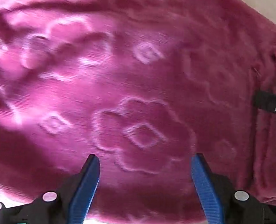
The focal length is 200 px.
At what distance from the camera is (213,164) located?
213mm

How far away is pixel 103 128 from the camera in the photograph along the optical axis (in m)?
0.20

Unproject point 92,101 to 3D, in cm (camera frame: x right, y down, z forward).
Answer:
(-4.6, -1.1, 19.9)

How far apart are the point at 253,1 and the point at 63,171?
39.5 cm

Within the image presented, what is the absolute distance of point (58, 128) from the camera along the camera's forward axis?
196 millimetres

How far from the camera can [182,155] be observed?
20.8cm

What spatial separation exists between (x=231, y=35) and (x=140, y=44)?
0.452 feet

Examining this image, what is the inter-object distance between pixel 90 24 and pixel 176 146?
0.16m

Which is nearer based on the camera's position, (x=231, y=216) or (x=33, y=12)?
(x=231, y=216)

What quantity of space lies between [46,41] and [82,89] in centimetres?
7.5

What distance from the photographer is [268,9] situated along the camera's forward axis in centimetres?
27.8

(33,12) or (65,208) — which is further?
(33,12)

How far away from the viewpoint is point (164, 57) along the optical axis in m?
0.21

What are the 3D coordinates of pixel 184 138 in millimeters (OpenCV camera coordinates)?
(50, 29, 210)

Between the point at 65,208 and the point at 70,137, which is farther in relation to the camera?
the point at 70,137

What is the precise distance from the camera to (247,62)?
0.782 feet

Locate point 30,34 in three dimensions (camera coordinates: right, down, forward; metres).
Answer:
(-0.127, -0.089, 0.197)

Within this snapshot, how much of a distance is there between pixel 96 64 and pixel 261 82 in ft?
0.71

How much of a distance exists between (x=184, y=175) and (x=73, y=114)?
5.30 inches

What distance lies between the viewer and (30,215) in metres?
0.06

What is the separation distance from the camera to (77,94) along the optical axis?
0.20m
